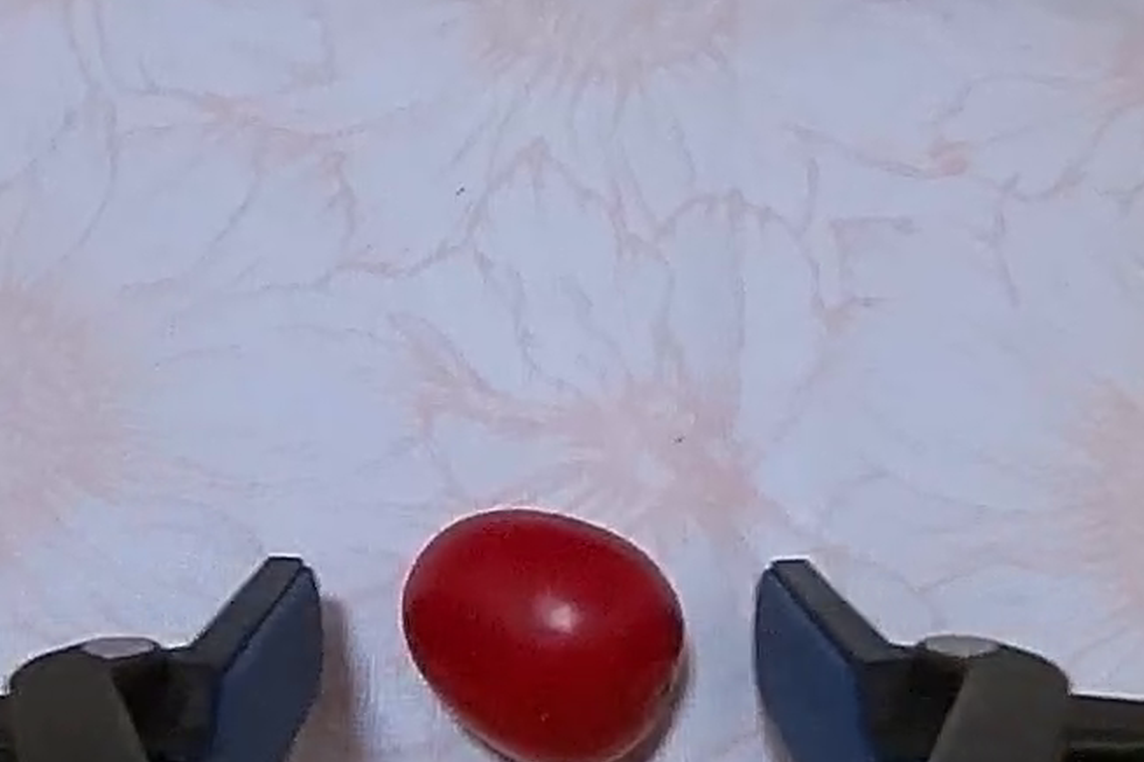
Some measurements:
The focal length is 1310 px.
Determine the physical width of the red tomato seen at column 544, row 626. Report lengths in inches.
1.2 inches

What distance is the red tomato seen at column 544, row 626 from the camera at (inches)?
5.2 inches

